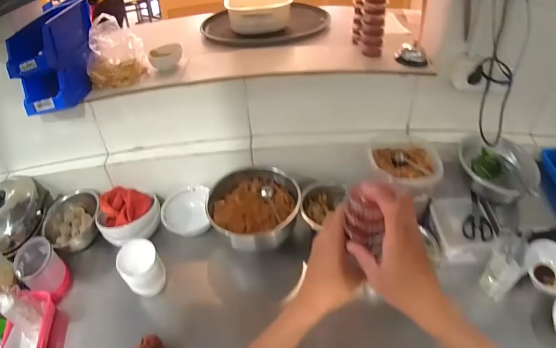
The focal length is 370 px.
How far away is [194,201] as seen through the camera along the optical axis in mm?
940

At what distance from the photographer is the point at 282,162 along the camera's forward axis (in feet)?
2.942

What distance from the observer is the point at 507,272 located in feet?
2.218

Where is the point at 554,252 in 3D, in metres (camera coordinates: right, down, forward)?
(0.704, 0.181, 0.735)

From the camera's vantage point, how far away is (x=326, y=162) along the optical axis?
870 mm

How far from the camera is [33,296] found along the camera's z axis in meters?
0.732

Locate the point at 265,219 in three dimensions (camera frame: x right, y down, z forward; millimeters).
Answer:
(-28, 101, 819)

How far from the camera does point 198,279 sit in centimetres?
83.5

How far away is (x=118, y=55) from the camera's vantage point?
0.819 meters

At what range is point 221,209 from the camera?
2.745 feet

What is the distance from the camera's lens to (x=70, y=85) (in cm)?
77.4

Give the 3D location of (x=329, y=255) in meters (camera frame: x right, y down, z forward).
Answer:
(0.062, 0.099, 0.436)
